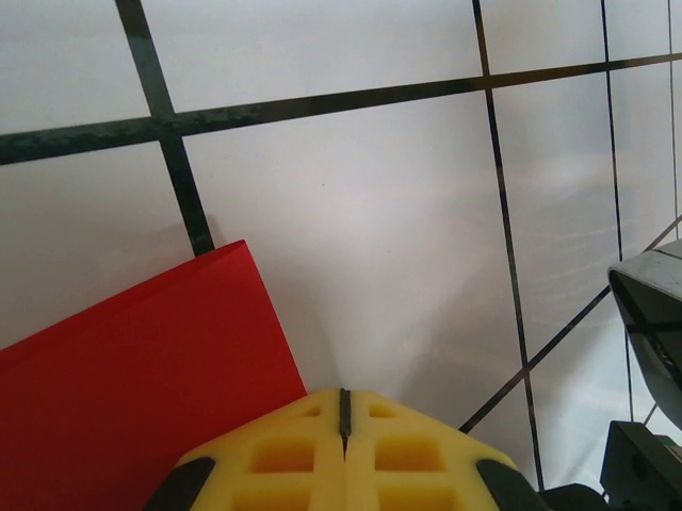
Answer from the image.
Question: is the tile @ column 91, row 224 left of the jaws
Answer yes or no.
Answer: yes

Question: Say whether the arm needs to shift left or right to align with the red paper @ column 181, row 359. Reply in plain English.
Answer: Left.

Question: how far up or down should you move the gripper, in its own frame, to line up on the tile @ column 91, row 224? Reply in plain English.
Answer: It's 1.9 inches up.

